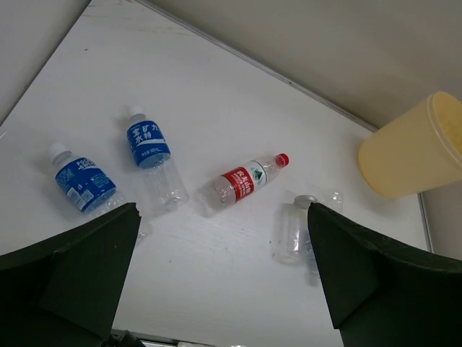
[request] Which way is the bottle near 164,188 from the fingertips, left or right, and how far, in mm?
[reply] 124 mm left
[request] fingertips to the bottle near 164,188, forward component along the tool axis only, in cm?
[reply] 24.2 cm
